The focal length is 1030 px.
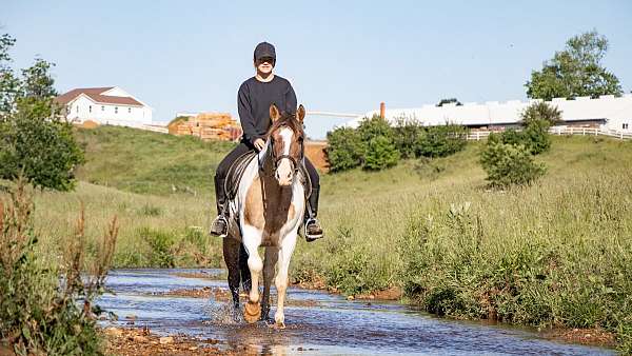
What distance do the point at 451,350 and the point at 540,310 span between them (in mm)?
3072

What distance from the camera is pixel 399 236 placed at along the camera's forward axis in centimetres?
1997

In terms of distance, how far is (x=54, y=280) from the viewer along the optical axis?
8.30m

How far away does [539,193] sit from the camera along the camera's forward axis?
65.4ft

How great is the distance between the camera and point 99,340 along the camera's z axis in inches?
309

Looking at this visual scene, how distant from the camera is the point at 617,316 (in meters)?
11.9

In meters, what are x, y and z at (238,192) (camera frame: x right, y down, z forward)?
(-0.95, 0.18, 12.62)

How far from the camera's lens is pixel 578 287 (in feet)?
42.4

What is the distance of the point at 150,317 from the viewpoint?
526 inches

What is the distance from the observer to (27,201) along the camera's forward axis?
8234 mm

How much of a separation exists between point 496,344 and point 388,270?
8.07 m

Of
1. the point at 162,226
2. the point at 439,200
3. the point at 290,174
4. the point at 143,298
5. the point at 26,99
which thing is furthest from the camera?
the point at 26,99

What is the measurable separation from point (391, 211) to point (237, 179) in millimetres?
11821

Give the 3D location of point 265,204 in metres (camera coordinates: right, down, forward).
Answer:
(-0.58, 0.31, 11.87)

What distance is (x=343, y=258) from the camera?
2072 cm

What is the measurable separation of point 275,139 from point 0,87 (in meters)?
46.9

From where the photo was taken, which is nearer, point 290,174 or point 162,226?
point 290,174

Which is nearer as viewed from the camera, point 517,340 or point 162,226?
point 517,340

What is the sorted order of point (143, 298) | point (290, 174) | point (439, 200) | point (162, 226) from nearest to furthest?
point (290, 174)
point (143, 298)
point (439, 200)
point (162, 226)

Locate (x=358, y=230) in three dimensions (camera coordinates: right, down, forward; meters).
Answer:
(0.97, 1.19, 23.38)

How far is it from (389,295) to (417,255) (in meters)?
1.80

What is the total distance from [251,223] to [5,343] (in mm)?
4642

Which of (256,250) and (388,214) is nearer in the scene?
(256,250)
